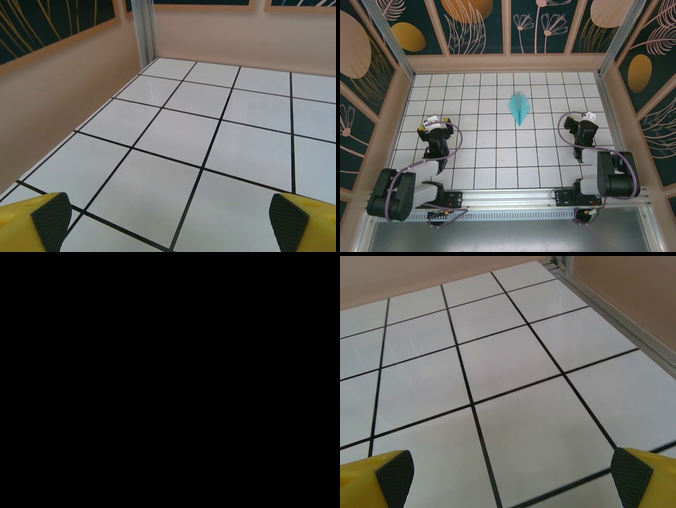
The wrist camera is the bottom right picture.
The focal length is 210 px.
1. Give the along-axis distance from the fingertip plane to the rail at (613, 319).
A) 0.215m
B) 0.101m
A)
2. Is the target, the rail at (613, 319), left or right of where the fingers are?
A) right
B) left
A)
3. How far above or below the gripper's pointing line does the rail at (613, 319) sit in the in-hand camera?
A) down 0.028m
B) up 0.028m
B)
